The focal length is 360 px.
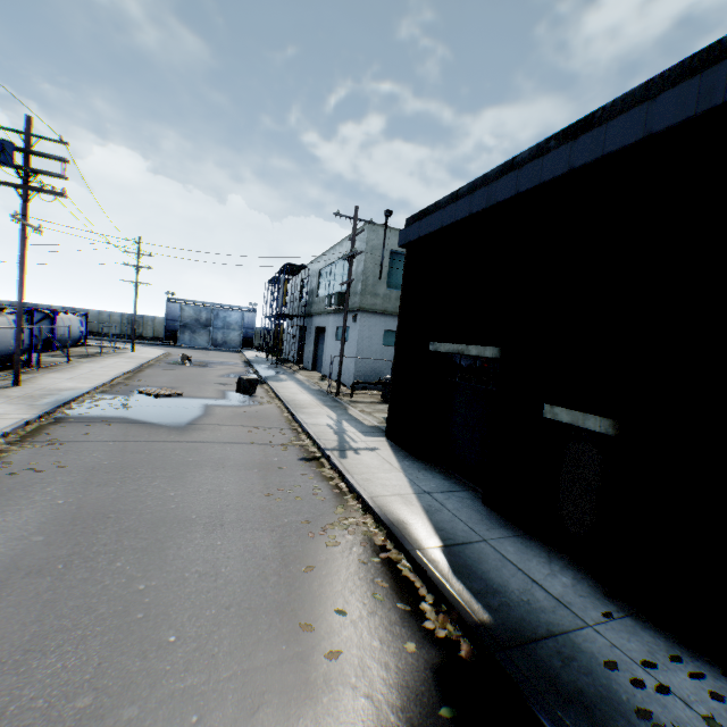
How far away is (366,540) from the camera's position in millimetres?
6121

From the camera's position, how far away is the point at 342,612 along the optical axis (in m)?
4.42

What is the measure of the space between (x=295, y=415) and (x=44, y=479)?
7822 mm

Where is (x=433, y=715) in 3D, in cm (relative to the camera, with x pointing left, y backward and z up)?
(-64, -332, -322)

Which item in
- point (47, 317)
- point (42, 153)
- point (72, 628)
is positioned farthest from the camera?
point (47, 317)

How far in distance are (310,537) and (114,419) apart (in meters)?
9.03

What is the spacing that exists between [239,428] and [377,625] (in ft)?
29.1

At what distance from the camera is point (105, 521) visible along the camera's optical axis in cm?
584

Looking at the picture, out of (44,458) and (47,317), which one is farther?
(47,317)

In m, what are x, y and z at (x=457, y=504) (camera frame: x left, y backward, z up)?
(-1.91, -7.42, -2.89)

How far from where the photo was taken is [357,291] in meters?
22.0

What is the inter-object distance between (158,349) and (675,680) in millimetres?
41830

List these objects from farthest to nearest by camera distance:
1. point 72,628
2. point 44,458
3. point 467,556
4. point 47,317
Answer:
point 47,317
point 44,458
point 467,556
point 72,628

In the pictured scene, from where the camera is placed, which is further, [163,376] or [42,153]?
[163,376]

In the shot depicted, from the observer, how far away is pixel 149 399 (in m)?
15.0

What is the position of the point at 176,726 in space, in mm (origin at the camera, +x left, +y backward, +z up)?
(1547, -3010, -3005)

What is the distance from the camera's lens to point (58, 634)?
3.74 metres

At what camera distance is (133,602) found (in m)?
4.26

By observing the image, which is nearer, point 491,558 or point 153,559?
point 153,559

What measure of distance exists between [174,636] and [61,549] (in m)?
2.53

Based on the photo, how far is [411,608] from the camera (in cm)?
464

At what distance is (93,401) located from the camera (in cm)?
1352

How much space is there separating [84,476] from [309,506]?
463 cm
